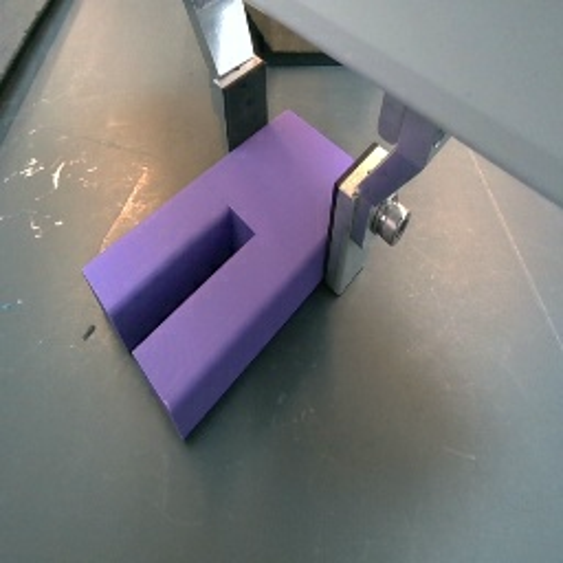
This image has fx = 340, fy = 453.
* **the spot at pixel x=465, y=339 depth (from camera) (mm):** 127
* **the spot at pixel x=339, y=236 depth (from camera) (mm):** 126
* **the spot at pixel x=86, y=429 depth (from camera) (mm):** 110
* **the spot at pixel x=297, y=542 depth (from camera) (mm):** 97
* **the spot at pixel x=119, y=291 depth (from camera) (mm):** 121
